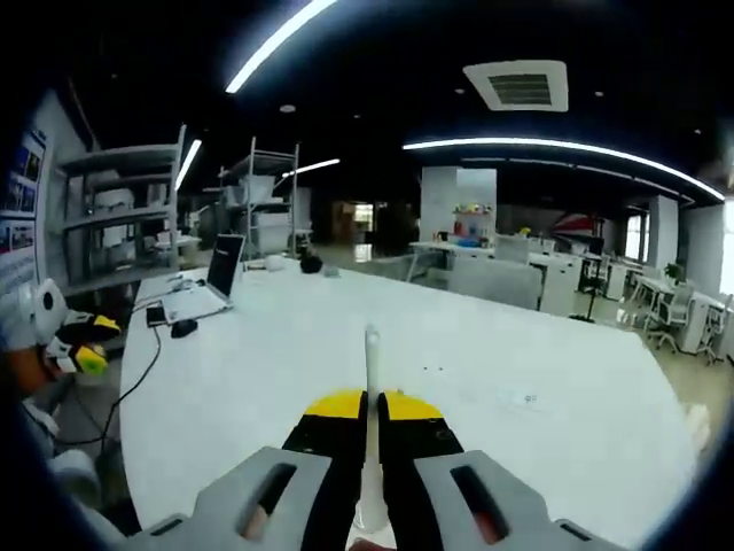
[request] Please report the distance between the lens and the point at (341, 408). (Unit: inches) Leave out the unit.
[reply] 3.4
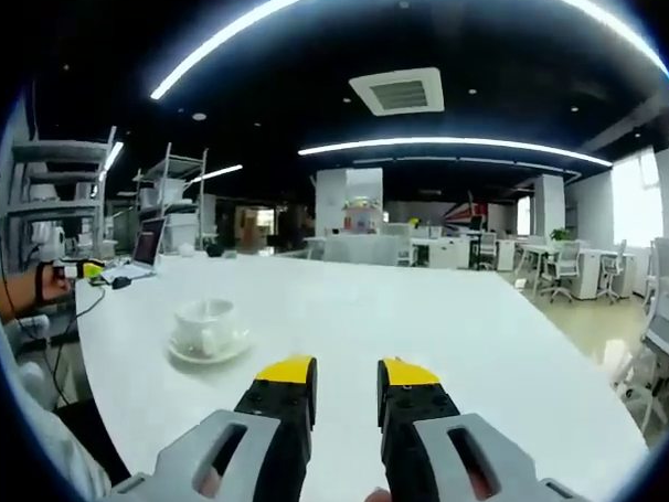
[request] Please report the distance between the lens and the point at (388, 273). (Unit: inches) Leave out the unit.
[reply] 38.1
